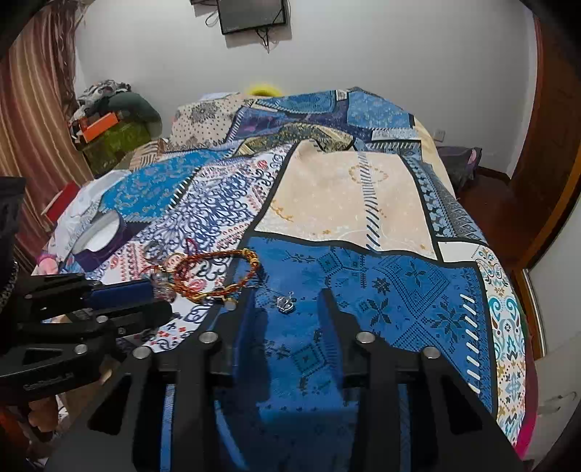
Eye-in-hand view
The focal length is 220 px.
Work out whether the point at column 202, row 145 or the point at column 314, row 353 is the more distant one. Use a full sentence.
From the camera's viewpoint, the farther of the point at column 202, row 145 and the point at column 314, row 353 is the point at column 202, row 145.
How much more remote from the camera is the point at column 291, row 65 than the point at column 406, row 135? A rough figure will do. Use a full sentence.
The depth of the point at column 291, row 65 exceeds that of the point at column 406, row 135 by 623 millimeters.
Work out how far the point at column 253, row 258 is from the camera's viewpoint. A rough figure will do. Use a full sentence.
In camera coordinates, the point at column 253, row 258 has a depth of 157 millimeters.
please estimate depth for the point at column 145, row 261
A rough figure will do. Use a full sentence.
As far as I can tell, the point at column 145, row 261 is 179 millimeters from the camera.
